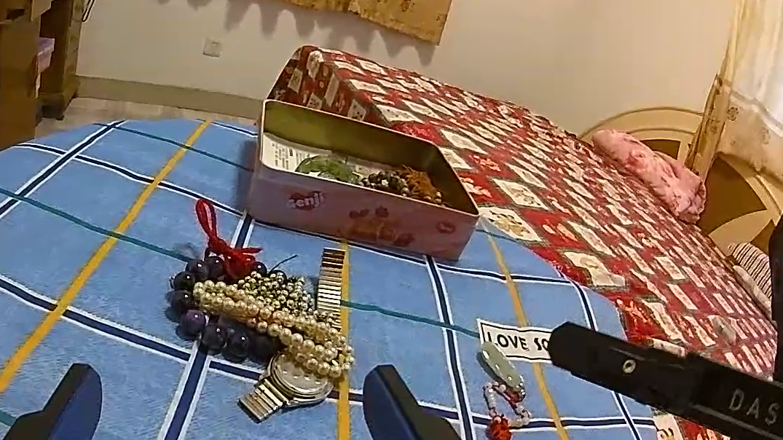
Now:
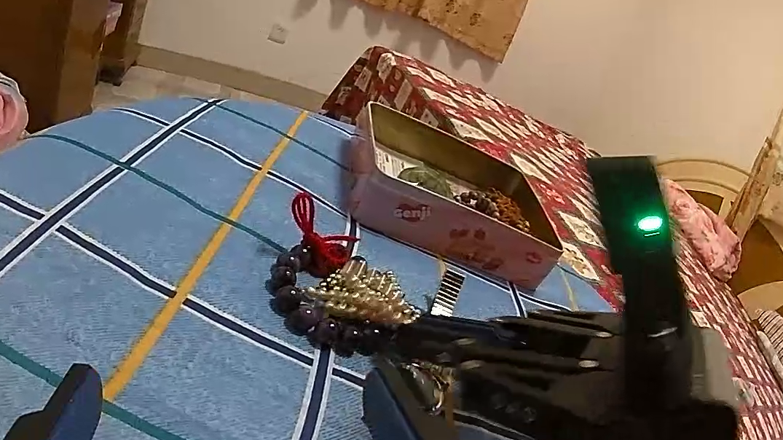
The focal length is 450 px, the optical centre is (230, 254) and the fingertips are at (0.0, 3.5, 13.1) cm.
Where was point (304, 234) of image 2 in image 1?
[209, 240]
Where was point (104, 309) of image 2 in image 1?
out of view
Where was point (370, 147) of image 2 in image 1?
[259, 145]
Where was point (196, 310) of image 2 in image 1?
[75, 320]
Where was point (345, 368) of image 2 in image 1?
[225, 361]
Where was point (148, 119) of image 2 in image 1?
[46, 150]
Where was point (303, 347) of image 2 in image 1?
[181, 343]
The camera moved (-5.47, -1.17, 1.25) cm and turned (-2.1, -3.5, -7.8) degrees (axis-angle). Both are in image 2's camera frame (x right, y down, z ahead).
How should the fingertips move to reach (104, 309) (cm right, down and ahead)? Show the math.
In image 1: out of view, so can't triangulate
Depth by eye: about 19.5 cm
Right of the camera: about -5.7 cm
Down from the camera: about 2.5 cm
Offset = (right, down, depth) - fingertips = (-5.7, 2.5, 19.5) - (0.0, 3.5, 13.1) = (-5.7, -1.0, 6.4) cm
If I closed now, would that point be between the fingertips? no
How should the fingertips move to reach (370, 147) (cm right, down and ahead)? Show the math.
In image 1: (259, 145)
Lens distortion: too large to triangulate
Depth by eye: about 34.3 cm
Right of the camera: about 11.3 cm
Down from the camera: about -8.6 cm
Offset = (right, down, depth) - fingertips = (11.3, -8.6, 34.3) - (0.0, 3.5, 13.1) = (11.3, -12.1, 21.2) cm
If I closed now, would that point be between the fingertips? no
